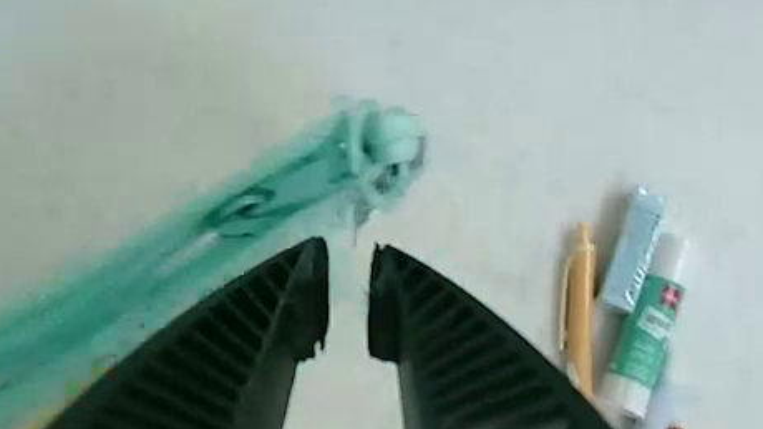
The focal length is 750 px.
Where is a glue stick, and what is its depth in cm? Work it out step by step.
Pixel: (639, 361)
Edge pixels: (619, 408), (686, 241)
Size in the image = √((686 − 619)² + (408 − 241)²) = 180 px
Real size ≈ 8.3 cm
Depth = focal length × real size ÷ size in the image = 750 × 8.3 ÷ 180 = 34.6 cm
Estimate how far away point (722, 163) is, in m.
0.361
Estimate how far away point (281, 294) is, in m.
0.113
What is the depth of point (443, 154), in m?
0.354
